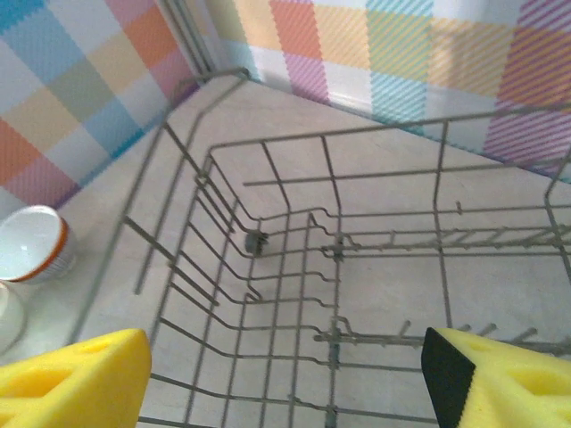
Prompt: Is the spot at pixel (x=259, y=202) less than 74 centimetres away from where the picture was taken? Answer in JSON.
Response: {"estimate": true}

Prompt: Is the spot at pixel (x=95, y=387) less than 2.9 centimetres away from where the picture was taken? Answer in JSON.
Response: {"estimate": false}

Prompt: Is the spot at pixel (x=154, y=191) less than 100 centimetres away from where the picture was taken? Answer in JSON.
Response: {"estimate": true}

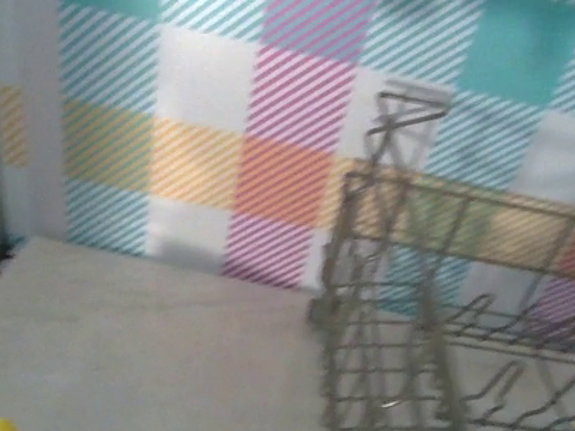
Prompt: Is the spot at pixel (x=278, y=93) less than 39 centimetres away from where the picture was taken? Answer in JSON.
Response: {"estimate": false}

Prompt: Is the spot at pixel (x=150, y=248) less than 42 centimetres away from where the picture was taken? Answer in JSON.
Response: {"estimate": false}

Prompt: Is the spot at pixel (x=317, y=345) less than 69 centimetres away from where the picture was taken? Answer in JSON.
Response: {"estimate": true}

